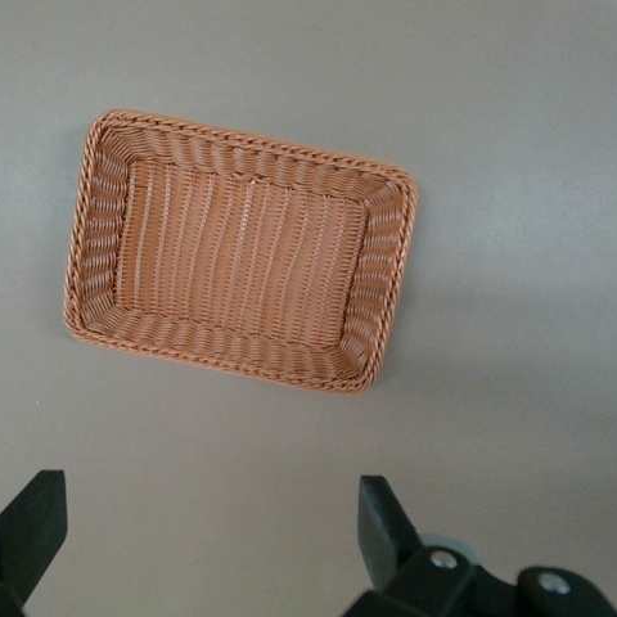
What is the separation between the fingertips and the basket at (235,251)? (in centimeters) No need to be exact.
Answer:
43
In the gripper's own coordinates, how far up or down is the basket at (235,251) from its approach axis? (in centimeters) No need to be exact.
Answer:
up 10
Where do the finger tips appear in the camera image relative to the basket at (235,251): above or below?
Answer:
below
